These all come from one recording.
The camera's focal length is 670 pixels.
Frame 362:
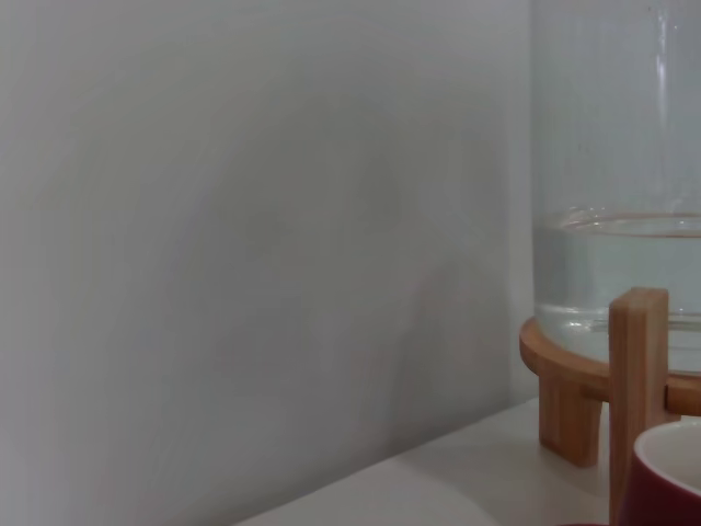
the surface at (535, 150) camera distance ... 34.7 centimeters
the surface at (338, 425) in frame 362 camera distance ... 42.9 centimeters
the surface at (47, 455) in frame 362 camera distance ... 33.1 centimeters
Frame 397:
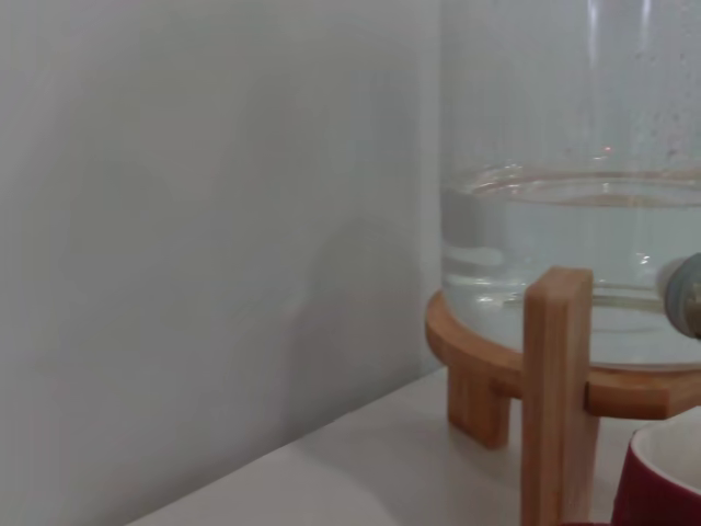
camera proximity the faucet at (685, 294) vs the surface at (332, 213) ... the faucet at (685, 294)
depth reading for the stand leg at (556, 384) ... 21.5 centimeters
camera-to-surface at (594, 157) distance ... 25.3 centimeters
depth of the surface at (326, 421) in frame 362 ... 42.3 centimeters
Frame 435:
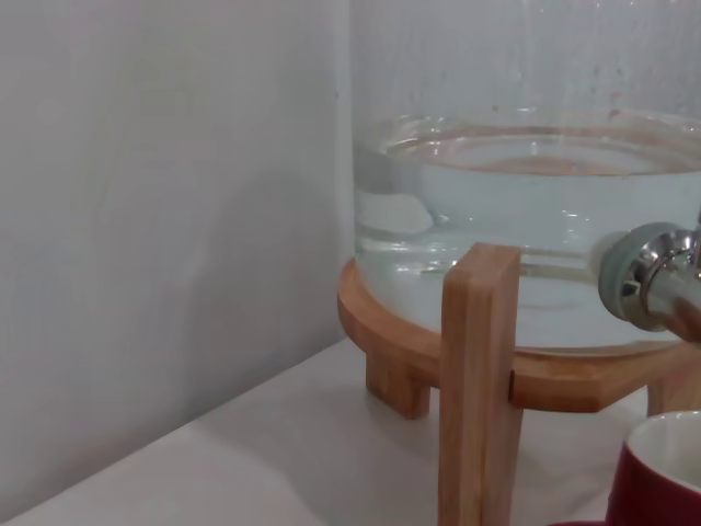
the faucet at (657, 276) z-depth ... 19.2 centimeters
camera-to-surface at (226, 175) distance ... 35.1 centimeters
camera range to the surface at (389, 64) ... 31.2 centimeters
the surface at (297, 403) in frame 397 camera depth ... 40.9 centimeters
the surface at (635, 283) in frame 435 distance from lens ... 19.8 centimeters
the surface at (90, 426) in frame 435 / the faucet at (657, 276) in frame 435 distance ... 26.4 centimeters
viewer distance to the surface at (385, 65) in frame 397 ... 40.4 centimeters
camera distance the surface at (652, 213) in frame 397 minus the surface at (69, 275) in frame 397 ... -7.2 centimeters
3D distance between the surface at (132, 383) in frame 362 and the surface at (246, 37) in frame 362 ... 19.3 centimeters
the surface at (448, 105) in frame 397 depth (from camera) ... 29.4 centimeters
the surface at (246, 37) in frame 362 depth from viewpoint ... 36.1 centimeters
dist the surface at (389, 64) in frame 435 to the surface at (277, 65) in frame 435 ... 7.4 centimeters
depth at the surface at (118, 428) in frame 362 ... 34.9 centimeters
